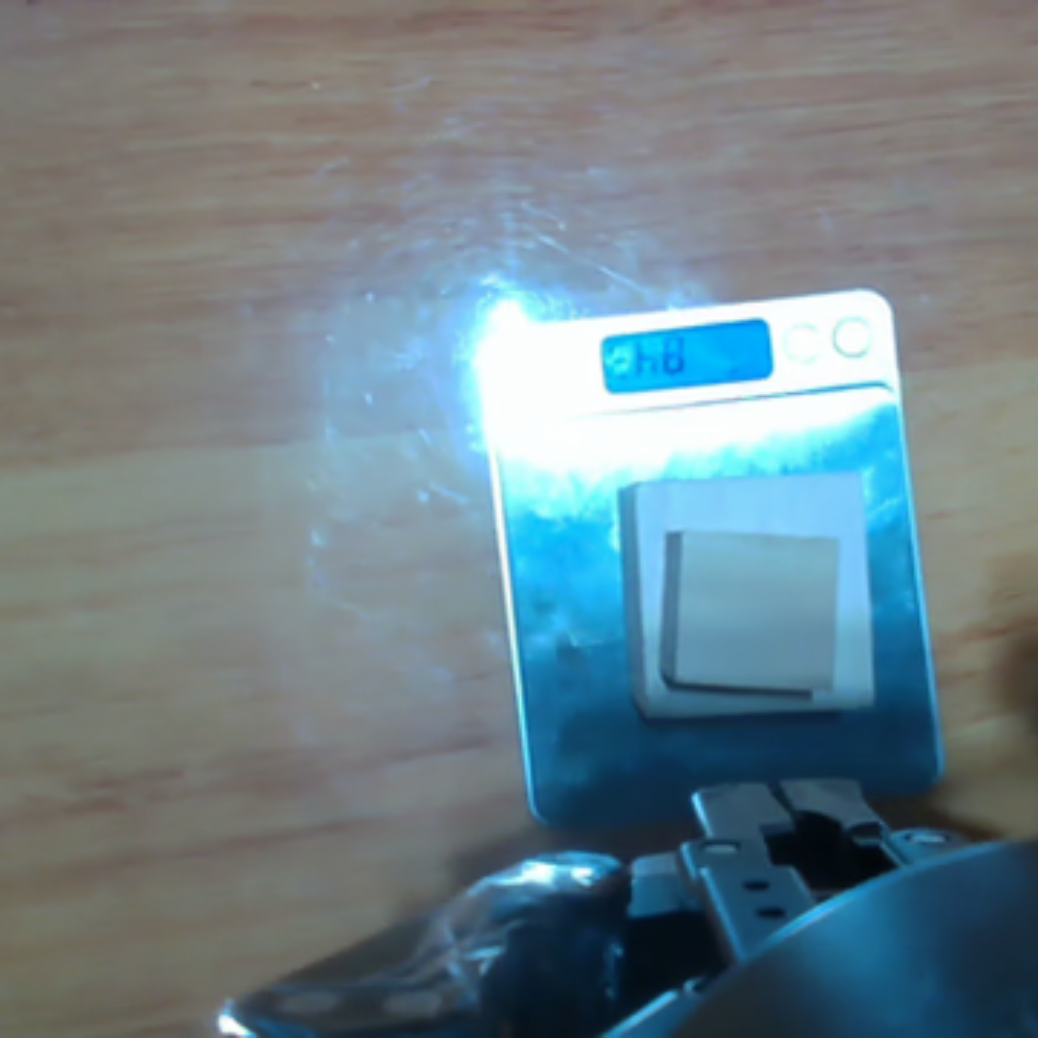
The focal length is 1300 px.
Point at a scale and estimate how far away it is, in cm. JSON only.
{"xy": [696, 428], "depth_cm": 32.8}
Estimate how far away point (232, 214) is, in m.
0.341
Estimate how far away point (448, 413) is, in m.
0.341
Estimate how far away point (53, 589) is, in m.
0.340
